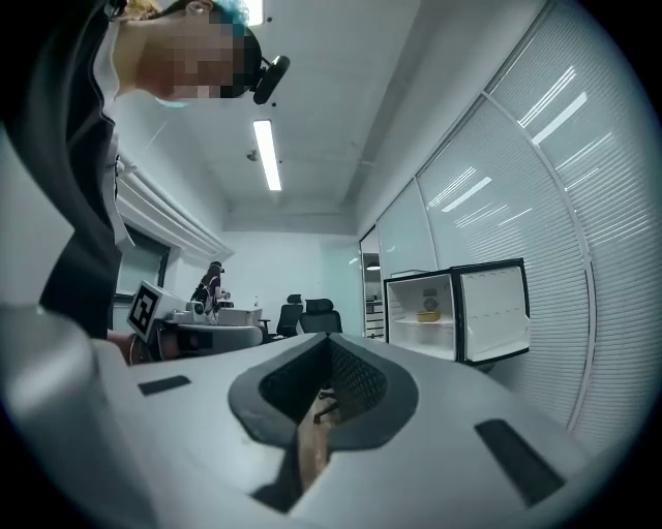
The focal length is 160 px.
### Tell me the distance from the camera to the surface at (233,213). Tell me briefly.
Close to 3.28 metres.

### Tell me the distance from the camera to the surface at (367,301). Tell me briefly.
Close to 3.21 metres.

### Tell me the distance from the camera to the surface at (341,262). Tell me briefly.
Close to 3.43 metres.

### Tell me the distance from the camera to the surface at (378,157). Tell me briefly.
Close to 2.45 metres.

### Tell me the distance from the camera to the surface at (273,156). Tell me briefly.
Close to 1.78 metres.

